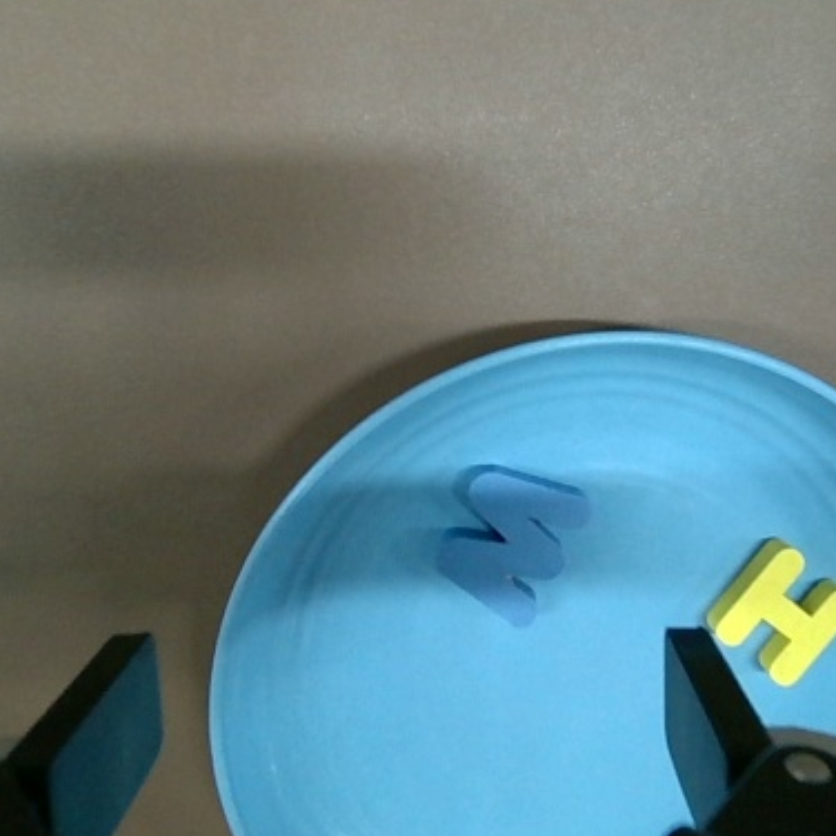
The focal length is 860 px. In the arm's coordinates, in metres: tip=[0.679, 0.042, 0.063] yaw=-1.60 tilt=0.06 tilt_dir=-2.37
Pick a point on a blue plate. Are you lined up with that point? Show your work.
Blue plate: pixel (396, 725)
Spot straight below the gripper: (415, 524)
Error right in the image ≈ -0.006 m
Error up in the image ≈ -0.056 m
Image right, in the arm's axes = (cos(yaw), sin(yaw)) = (cos(-1.60), sin(-1.60)) = (-0.029, -1.000)
Image up, in the arm's axes = (-sin(yaw), cos(yaw)) = (1.000, -0.029)
Move = error right × image right + error up × image up = -0.006 × (-0.029, -1.000) + (-0.056) × (1.000, -0.029) = (-0.056, 0.008) m
Goal = tip + move = (0.679, 0.042) + (-0.056, 0.008) = (0.623, 0.050) m
Distance to move = √((-0.056)² + 0.008²) = 0.057 m
Lined up (within 0.02 m)? 0.057 ≥ 0.02, so no
